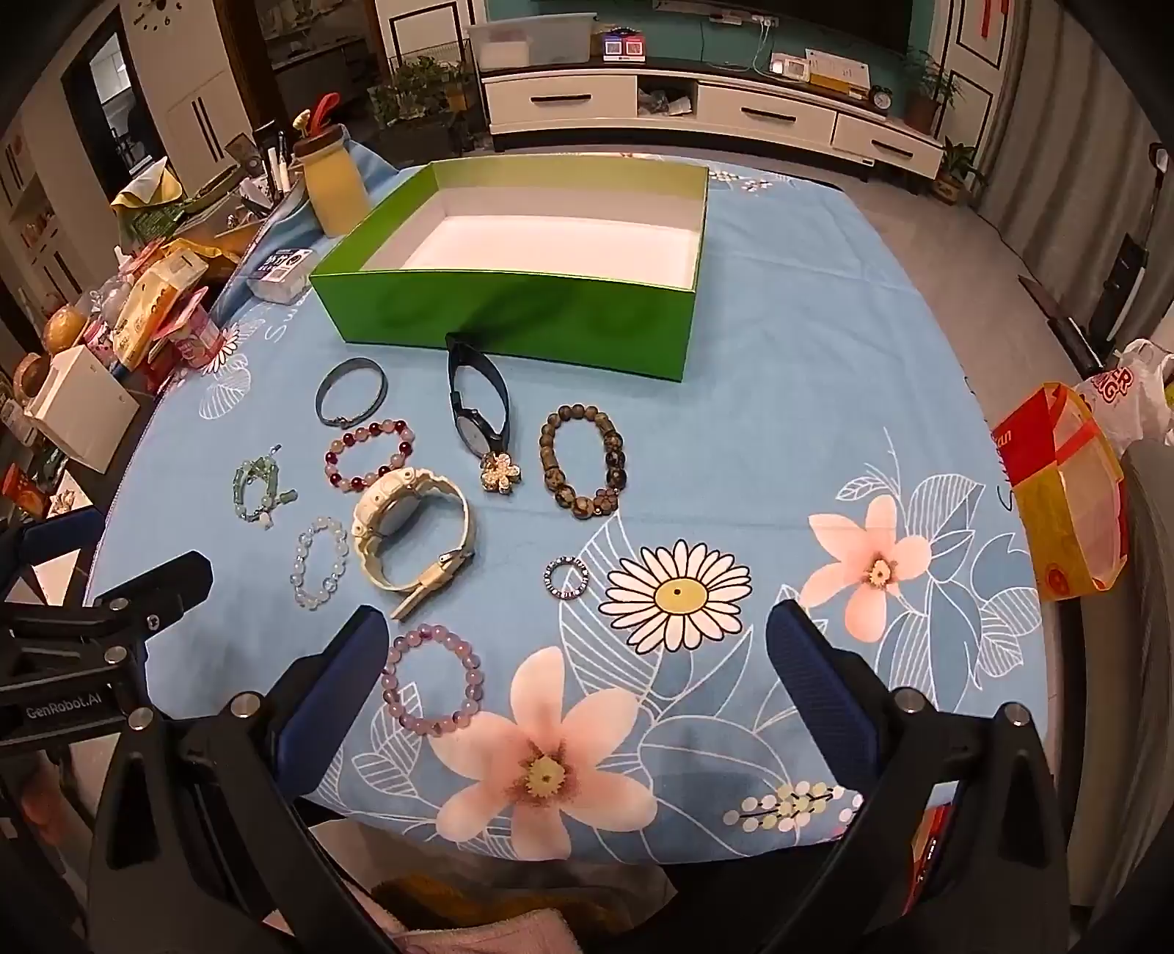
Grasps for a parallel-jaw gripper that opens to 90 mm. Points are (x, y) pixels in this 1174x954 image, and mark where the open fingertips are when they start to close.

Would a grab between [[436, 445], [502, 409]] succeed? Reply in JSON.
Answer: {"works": true}

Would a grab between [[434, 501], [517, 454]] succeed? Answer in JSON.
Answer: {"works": false, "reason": "blocked"}

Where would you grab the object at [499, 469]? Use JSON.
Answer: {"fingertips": [[453, 457], [523, 424]]}

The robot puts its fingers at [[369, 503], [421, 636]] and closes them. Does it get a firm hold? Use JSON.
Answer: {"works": true}

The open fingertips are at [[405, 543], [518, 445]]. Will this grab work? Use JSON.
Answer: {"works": false, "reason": "finger_hits_object"}

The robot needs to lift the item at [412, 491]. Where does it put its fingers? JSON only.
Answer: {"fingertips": [[365, 599], [475, 484]]}

